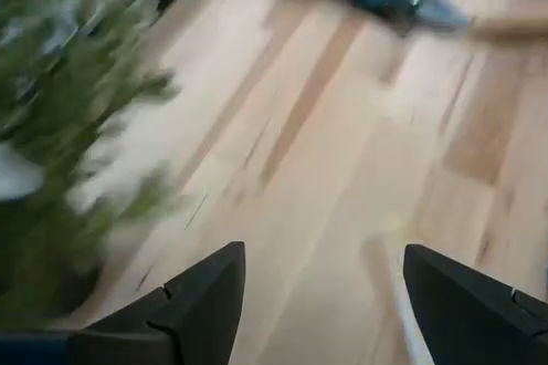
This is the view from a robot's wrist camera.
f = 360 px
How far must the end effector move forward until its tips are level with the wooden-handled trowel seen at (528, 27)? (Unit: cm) around 22.5 cm
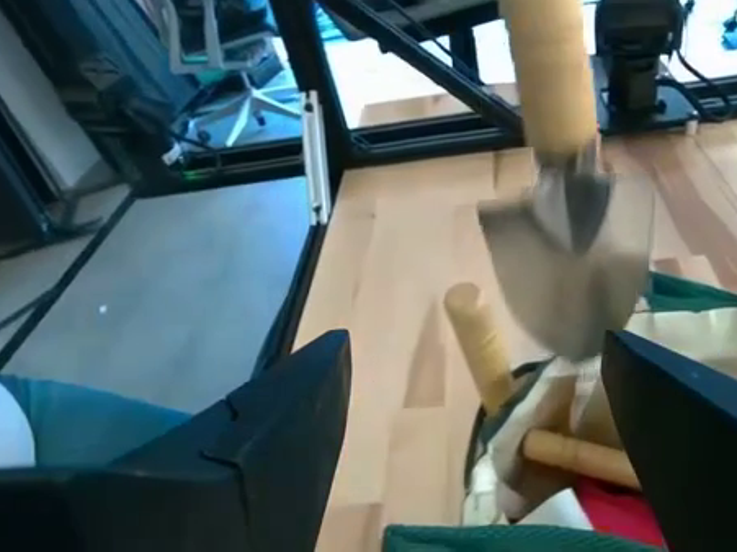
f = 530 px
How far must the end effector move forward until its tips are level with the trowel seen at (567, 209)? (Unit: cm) around 2.9 cm
